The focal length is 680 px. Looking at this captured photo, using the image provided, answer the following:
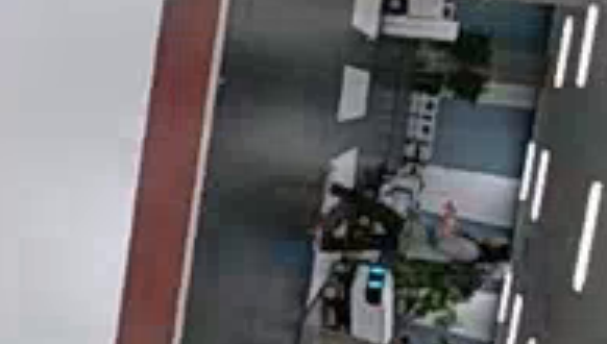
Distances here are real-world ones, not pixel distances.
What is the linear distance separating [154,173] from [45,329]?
2395 mm

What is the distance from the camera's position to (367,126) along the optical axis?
29.323ft

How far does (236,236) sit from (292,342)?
8.793ft

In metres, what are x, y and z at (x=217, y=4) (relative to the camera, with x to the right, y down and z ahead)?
(-0.390, -0.757, 3.003)

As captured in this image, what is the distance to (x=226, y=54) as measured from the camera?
3337 mm

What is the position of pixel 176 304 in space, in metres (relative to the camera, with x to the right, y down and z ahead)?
(-0.620, 0.642, 3.290)

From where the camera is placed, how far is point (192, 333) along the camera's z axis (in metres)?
3.604

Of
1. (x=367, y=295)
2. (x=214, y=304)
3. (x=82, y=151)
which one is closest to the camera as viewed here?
(x=82, y=151)

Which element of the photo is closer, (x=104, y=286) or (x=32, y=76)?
(x=32, y=76)

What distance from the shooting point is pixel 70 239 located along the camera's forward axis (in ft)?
1.497

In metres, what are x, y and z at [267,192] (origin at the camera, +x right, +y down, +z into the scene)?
(-0.253, 0.131, 4.546)

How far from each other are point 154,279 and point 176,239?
0.221 m

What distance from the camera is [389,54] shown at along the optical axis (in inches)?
404.47

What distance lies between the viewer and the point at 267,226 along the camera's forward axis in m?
4.707

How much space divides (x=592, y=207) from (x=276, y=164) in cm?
486.3

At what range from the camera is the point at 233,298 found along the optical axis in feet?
13.871

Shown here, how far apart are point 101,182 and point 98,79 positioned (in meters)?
0.079

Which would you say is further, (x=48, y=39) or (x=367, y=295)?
(x=367, y=295)

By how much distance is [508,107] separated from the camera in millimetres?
13629

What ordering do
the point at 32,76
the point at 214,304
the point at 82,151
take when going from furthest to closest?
the point at 214,304 > the point at 82,151 > the point at 32,76

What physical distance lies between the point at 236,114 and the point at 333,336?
3699 millimetres

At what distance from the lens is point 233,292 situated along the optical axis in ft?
13.781

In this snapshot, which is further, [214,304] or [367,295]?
[367,295]
